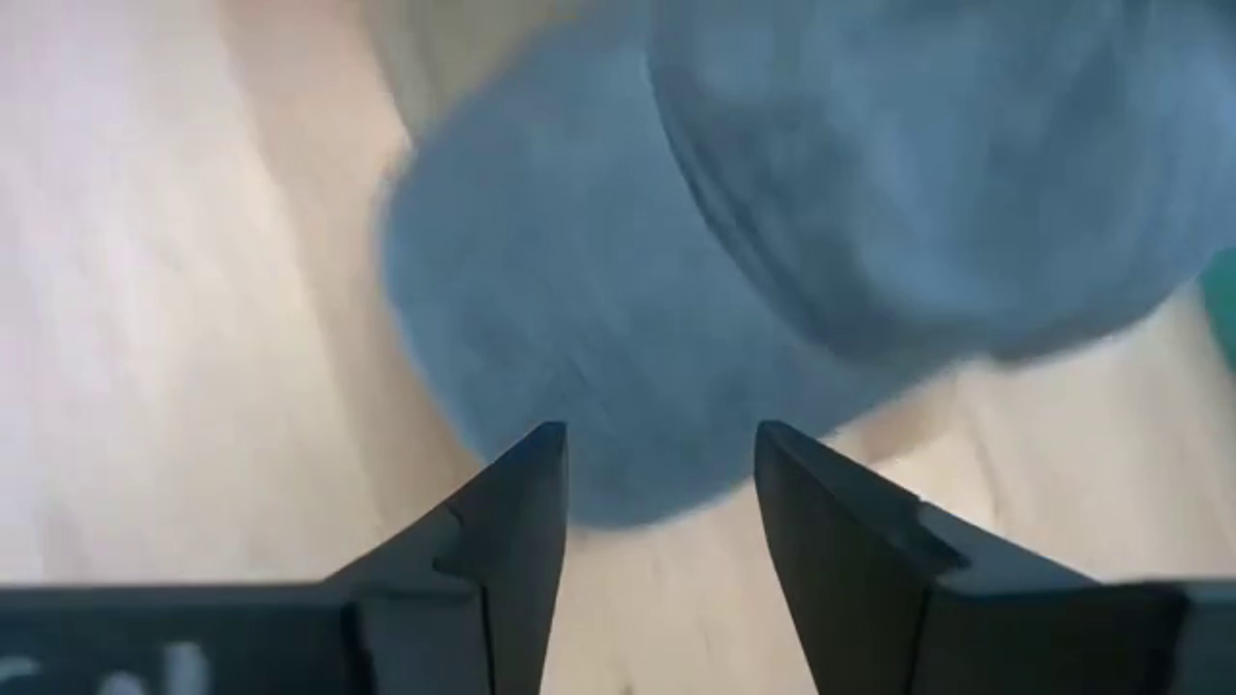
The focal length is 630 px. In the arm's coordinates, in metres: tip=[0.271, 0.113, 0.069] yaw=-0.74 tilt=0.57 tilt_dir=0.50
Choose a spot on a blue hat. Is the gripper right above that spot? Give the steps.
Blue hat: pixel (775, 251)
Going straight down, the gripper lands at: (632, 453)
Error right in the image ≈ 0.027 m
Error up in the image ≈ 0.042 m
Image right, in the arm's axes = (cos(yaw), sin(yaw)) = (cos(-0.74), sin(-0.74)) = (0.738, -0.674)
Image up, in the arm's axes = (-sin(yaw), cos(yaw)) = (0.674, 0.738)
Move = error right · image right + error up · image up = 0.027 · (0.738, -0.674) + 0.042 · (0.674, 0.738) = (0.048, 0.013) m
New position = tip + move = (0.271, 0.113) + (0.048, 0.013) = (0.319, 0.126) m
Distance to move = √(0.048² + 0.013²) = 0.050 m
Lined up (within 0.02 m)? 0.050 ≥ 0.02, so no
